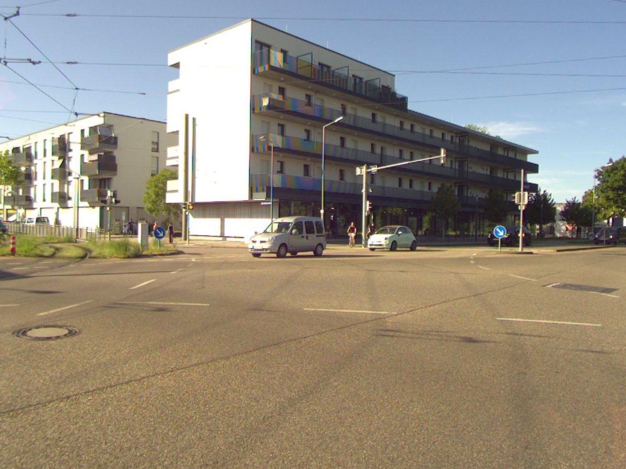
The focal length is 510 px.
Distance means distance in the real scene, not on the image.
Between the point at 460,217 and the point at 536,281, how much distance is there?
64.0 metres

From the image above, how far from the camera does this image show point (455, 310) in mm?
8803

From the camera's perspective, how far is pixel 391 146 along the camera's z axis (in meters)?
54.7

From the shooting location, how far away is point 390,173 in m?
54.8

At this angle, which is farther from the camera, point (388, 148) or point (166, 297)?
point (388, 148)

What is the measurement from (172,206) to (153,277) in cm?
4174

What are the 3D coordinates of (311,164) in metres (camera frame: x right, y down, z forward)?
(-0.21, -5.85, 44.68)

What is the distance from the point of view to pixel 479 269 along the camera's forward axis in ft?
50.4

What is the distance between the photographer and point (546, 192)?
68.5 m

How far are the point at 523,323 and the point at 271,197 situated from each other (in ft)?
106

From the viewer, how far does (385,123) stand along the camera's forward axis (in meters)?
53.7

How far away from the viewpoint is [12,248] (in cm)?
2037

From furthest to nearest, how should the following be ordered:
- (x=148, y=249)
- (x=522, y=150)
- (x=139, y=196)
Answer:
(x=522, y=150) → (x=139, y=196) → (x=148, y=249)

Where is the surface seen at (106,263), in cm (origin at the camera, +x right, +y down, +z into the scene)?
(-695, 95, 1658)

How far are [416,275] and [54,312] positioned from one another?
8.81m

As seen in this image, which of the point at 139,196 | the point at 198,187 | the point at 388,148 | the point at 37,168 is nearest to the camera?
the point at 198,187

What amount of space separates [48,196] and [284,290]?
6429 centimetres

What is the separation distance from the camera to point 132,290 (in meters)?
9.24

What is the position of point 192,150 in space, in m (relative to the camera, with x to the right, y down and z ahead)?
(-10.26, -6.88, 42.75)

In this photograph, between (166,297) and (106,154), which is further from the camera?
(106,154)

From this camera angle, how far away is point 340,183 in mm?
48022

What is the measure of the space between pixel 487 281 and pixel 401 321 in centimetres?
573
